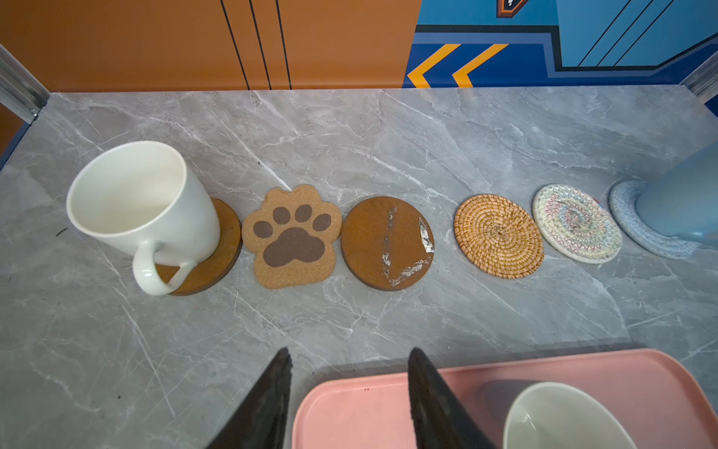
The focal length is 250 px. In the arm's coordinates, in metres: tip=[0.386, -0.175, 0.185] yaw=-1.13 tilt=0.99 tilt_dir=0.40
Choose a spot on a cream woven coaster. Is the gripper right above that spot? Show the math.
Cream woven coaster: at (494, 228)
Where the gripper would land: (335, 373)
Error right in the picture: about 0.195 m
Error up in the picture: about 0.144 m
Picture right, in the arm's axes = (cos(yaw), sin(yaw)) = (cos(-1.13), sin(-1.13)) = (0.427, -0.904)
Picture up, in the arm's axes = (-sin(yaw), cos(yaw)) = (0.904, 0.427)
Move = error right * picture right + error up * picture up = 0.195 * (0.427, -0.904) + 0.144 * (0.904, 0.427) = (0.213, -0.115) m
Target = tip + move = (0.386, -0.175) + (0.213, -0.115) = (0.599, -0.290) m
Distance to move = sqrt(0.213^2 + (-0.115)^2) = 0.242 m
Lined up (within 0.02 m)? 0.242 >= 0.02, so no
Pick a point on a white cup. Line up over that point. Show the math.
White cup: at (527, 414)
Where the gripper would land: (335, 373)
Error right in the picture: about 0.168 m
Error up in the picture: about -0.031 m
Picture right, in the arm's axes = (cos(yaw), sin(yaw)) = (cos(-1.13), sin(-1.13)) = (0.427, -0.904)
Picture up, in the arm's axes = (-sin(yaw), cos(yaw)) = (0.904, 0.427)
Move = error right * picture right + error up * picture up = 0.168 * (0.427, -0.904) + (-0.031) * (0.904, 0.427) = (0.044, -0.165) m
Target = tip + move = (0.386, -0.175) + (0.044, -0.165) = (0.430, -0.340) m
Distance to move = sqrt(0.044^2 + (-0.165)^2) = 0.171 m
Lined up before moving (within 0.02 m)? 0.171 >= 0.02, so no
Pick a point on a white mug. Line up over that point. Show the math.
White mug: at (138, 200)
Where the gripper would land: (335, 373)
Error right in the picture: about -0.188 m
Error up in the picture: about 0.132 m
Picture right, in the arm's axes = (cos(yaw), sin(yaw)) = (cos(-1.13), sin(-1.13)) = (0.427, -0.904)
Picture up, in the arm's axes = (-sin(yaw), cos(yaw)) = (0.904, 0.427)
Move = error right * picture right + error up * picture up = -0.188 * (0.427, -0.904) + 0.132 * (0.904, 0.427) = (0.039, 0.226) m
Target = tip + move = (0.386, -0.175) + (0.039, 0.226) = (0.425, 0.051) m
Distance to move = sqrt(0.039^2 + 0.226^2) = 0.229 m
Lined up before moving (within 0.02 m)? 0.229 >= 0.02, so no
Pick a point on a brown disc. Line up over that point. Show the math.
Brown disc: at (387, 237)
Where the gripper would land: (335, 373)
Error right in the picture: about 0.058 m
Error up in the picture: about 0.127 m
Picture right, in the arm's axes = (cos(yaw), sin(yaw)) = (cos(-1.13), sin(-1.13)) = (0.427, -0.904)
Picture up, in the arm's axes = (-sin(yaw), cos(yaw)) = (0.904, 0.427)
Move = error right * picture right + error up * picture up = 0.058 * (0.427, -0.904) + 0.127 * (0.904, 0.427) = (0.140, 0.002) m
Target = tip + move = (0.386, -0.175) + (0.140, 0.002) = (0.526, -0.173) m
Distance to move = sqrt(0.140^2 + 0.002^2) = 0.140 m
Lined up before moving (within 0.02 m)? 0.140 >= 0.02, so no
